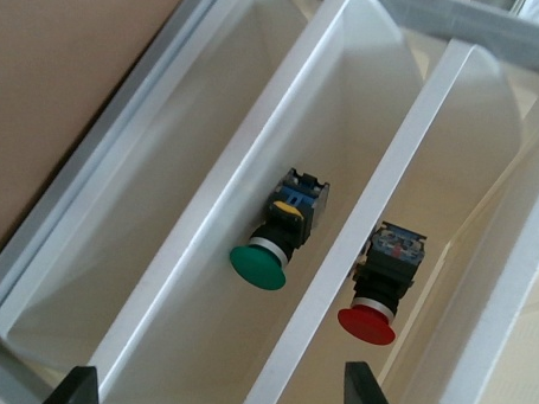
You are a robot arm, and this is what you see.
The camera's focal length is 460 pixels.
Q1. how much do i slide the jaws over and up or down so they're lined up on the green-capped button located at (278, 236)
(in cm)
A1. right: 3 / up: 3

Q2. How much do the fingers need to go left or right to get in line with the red button located at (379, 288) (cm)?
A2. right: 9

Q3. Can you tell how far the green-capped button located at (278, 236) is from the camera (cm)?
A3. 28

Q4. 30cm forward along the gripper axis — would that still leave it short of the red button located at (379, 288)? Write 1 for yes and 0 for no.
A4. 0

